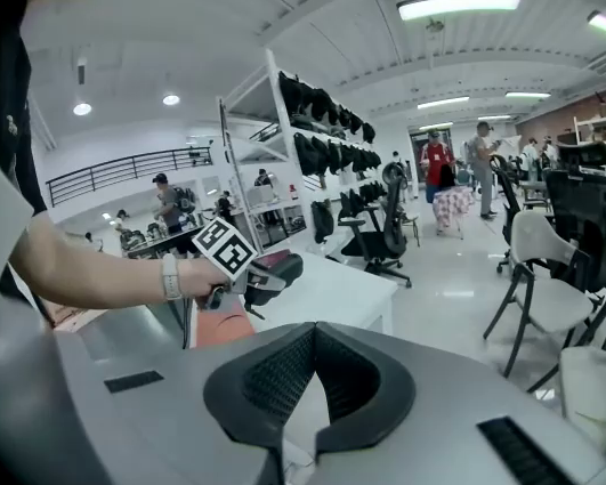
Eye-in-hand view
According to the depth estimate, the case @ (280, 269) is 40.5 centimetres from the camera.
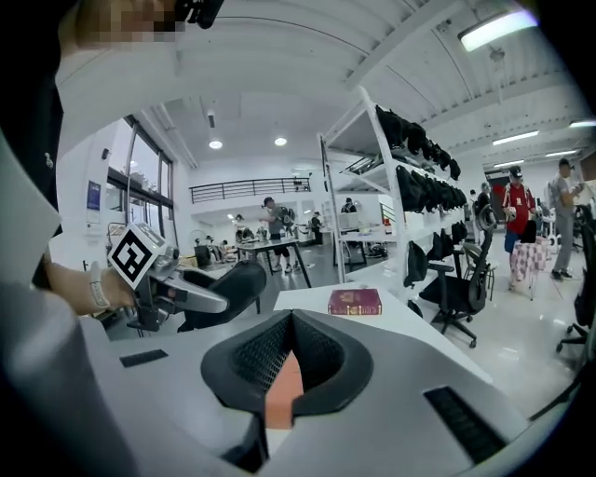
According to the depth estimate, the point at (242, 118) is 396.6 centimetres from the camera.
